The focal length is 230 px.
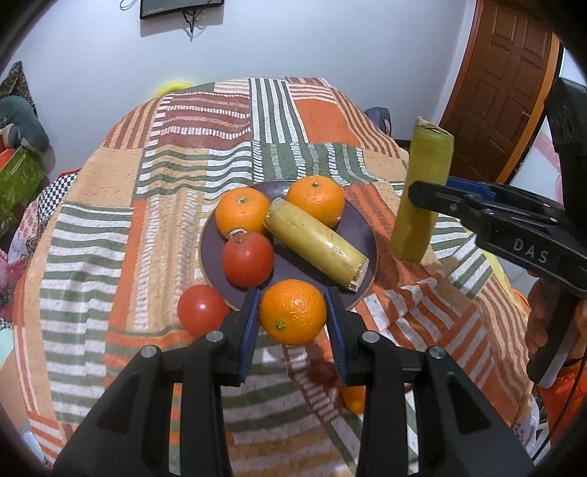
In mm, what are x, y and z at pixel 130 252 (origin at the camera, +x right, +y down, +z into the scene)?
(-202, 20, 225)

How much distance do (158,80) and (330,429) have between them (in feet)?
4.38

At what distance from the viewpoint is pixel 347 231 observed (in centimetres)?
26.2

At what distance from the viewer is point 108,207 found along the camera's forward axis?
238 millimetres

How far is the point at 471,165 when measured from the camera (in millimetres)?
1417

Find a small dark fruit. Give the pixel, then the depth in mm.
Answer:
(325, 372), 159 mm

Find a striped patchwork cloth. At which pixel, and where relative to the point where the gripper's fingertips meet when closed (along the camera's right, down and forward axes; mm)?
(154, 206), offset (-190, -76, 134)

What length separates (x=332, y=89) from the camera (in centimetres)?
54.3

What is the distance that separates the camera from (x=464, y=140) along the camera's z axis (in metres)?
1.41

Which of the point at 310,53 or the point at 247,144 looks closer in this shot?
the point at 247,144

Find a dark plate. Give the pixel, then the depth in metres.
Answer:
(361,235), 0.254 metres

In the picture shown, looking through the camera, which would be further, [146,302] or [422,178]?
[146,302]

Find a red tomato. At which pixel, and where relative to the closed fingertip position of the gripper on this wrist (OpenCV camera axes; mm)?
[248,259], offset (-39, -15, 59)

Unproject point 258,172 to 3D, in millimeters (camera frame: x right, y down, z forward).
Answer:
(-55, -97, 331)

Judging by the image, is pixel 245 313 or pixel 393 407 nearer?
pixel 393 407

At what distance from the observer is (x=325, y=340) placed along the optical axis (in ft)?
0.60

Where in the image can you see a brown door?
[499,84]

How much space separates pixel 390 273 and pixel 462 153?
1995 mm

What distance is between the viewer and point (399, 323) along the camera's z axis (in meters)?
0.20

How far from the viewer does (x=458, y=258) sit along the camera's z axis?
0.23 m

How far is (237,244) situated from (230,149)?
229 mm

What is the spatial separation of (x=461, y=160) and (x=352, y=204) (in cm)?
196.2
